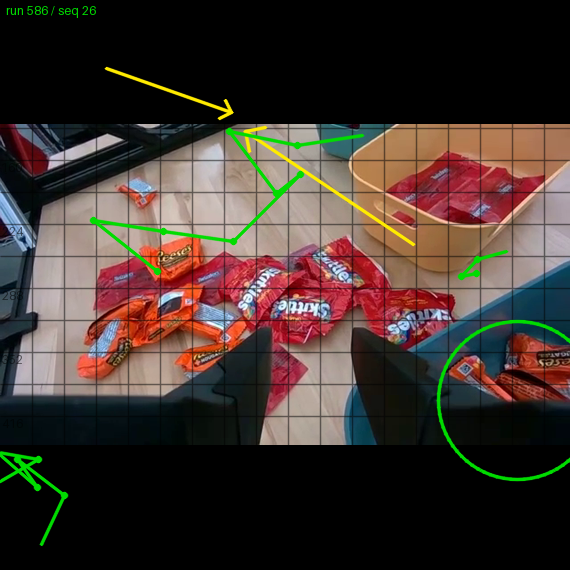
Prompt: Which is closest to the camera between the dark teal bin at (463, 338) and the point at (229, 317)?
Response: In the comparison between the dark teal bin at (463, 338) and the point at (229, 317), the closer to the camera is the dark teal bin at (463, 338).

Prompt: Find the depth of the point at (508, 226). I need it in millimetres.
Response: The image puts the point at (508, 226) at a depth of 296 mm.

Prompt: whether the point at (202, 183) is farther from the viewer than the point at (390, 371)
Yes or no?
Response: yes

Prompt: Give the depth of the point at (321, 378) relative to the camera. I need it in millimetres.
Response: In this image, the depth of the point at (321, 378) is roughly 245 mm.

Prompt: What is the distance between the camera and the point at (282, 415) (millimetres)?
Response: The distance from the camera to the point at (282, 415) is 234 mm.

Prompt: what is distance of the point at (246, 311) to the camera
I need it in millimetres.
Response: The distance from the camera to the point at (246, 311) is 280 mm.

